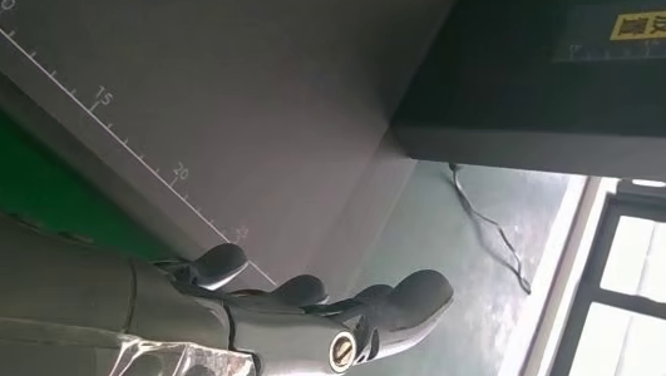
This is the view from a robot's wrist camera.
what is distance of the surface at 295,188 to the camera
Answer in cm. Use a full sentence.

From the lens, the surface at 295,188 is about 36.4 centimetres away.

Can you tell me which is farther away, the surface at 38,94 or the surface at 339,228? Use a full sentence.

Between the surface at 339,228 and the surface at 38,94, the one that lies farther from the camera is the surface at 339,228.

How far back is the surface at 475,59 relative to the surface at 331,29, as seen by the camera? Answer in cm. Use a full sentence.

The distance from the camera to the surface at 475,59 minus the distance to the surface at 331,29 comes out to 6.1 centimetres.

Estimate how far from the lens the surface at 432,129 is. Answer in cm. Use a full sentence.

The distance between the lens and the surface at 432,129 is 41.2 centimetres.

Kindly provide the distance between the surface at 331,29 and the surface at 38,94. Answer in cm. Use a full sentence.

A string stretched from the surface at 331,29 to the surface at 38,94 would measure 19.4 centimetres.

Say the depth of the surface at 649,161. Answer in cm. Use a full sentence.

From where the picture was taken, the surface at 649,161 is about 33.1 centimetres away.

